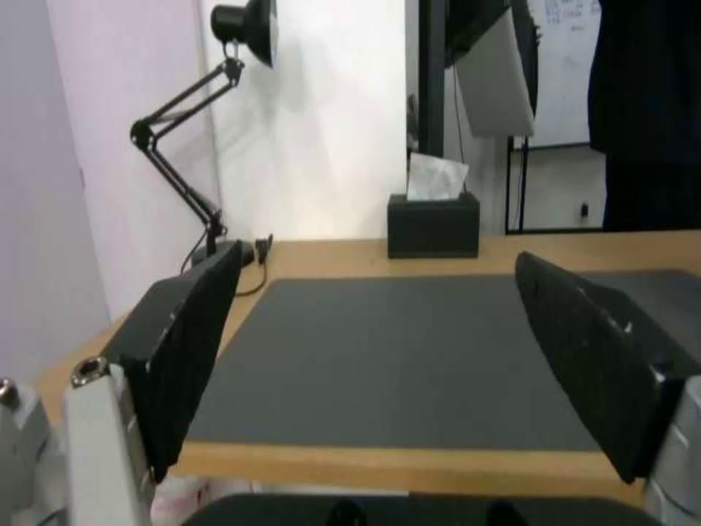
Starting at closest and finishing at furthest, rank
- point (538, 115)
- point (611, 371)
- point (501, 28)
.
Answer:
point (611, 371) < point (501, 28) < point (538, 115)

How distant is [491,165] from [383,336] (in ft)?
8.982

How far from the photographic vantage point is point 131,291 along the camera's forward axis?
3.504 ft

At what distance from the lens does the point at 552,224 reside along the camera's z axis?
2.856 metres

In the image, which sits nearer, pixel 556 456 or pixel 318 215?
pixel 556 456

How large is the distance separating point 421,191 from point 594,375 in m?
0.744

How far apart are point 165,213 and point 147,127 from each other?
0.259 meters

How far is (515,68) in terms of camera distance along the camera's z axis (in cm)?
169.2

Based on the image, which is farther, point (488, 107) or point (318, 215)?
point (488, 107)

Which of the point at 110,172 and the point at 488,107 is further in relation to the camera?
the point at 488,107

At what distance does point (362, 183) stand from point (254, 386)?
1.931ft

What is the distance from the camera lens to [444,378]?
1.410ft

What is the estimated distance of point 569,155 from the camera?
2.726 meters

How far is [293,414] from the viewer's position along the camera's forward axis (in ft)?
1.303

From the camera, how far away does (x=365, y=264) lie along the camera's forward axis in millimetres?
789

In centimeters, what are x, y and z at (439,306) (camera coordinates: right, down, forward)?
(15.0, 5.1, 58.6)

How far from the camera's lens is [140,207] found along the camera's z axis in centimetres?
101.2

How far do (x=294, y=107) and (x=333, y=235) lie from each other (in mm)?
271

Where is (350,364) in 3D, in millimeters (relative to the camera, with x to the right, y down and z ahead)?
(2, 98, 468)

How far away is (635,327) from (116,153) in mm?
1181

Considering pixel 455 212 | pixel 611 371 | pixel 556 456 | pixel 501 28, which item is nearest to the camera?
pixel 611 371

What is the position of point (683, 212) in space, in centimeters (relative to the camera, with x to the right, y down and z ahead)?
(108.2, -12.7, 114.0)

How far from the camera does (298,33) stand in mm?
895
